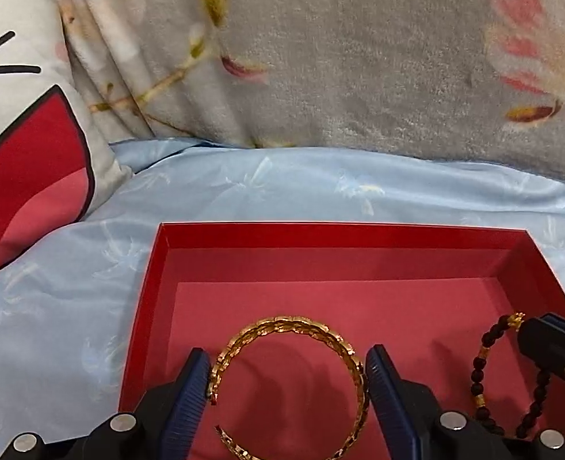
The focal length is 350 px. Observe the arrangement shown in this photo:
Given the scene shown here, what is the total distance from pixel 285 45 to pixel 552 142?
0.263 meters

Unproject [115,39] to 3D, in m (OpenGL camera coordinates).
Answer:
(-0.154, 0.181, -0.270)

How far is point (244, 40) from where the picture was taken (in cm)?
25.8

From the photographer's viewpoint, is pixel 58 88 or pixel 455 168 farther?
pixel 455 168

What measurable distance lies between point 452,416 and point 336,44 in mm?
263

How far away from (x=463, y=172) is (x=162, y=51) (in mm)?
287

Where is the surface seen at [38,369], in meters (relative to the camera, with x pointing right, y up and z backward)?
(-0.147, -0.080, -0.162)

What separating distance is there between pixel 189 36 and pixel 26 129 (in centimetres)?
15.1

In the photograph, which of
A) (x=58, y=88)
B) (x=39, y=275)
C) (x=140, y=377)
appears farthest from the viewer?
(x=58, y=88)

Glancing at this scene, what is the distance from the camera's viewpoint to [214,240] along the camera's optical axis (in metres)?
0.198

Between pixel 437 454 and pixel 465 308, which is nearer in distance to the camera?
pixel 437 454

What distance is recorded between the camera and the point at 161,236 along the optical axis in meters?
0.185

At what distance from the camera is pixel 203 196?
0.265 m

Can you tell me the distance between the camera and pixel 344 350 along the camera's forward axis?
127mm

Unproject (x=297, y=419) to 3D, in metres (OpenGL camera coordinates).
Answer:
(0.007, -0.093, -0.157)

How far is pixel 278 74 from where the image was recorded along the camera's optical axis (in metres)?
0.277

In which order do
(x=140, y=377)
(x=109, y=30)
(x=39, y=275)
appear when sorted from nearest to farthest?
(x=140, y=377) < (x=39, y=275) < (x=109, y=30)

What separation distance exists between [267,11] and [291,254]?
185 mm

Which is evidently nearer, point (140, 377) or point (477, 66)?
point (140, 377)

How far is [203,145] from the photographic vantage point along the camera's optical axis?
0.332 m

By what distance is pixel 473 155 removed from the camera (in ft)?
0.987

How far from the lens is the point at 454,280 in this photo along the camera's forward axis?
9.06 inches

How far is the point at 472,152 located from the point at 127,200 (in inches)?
12.14
